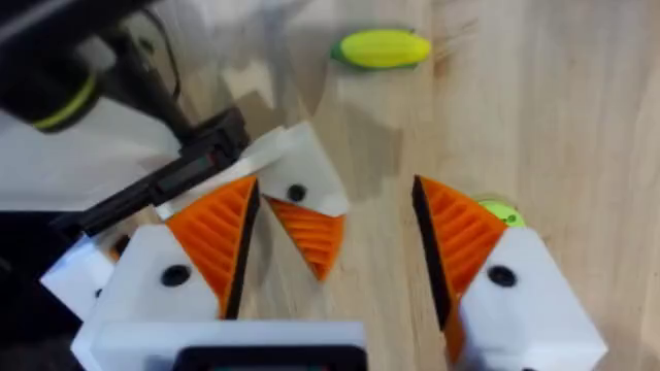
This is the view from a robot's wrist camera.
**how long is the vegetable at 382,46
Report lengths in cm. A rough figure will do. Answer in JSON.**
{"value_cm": 9}

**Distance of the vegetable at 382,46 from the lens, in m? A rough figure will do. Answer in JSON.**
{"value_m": 0.33}

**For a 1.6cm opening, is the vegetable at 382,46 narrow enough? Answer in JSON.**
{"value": false}

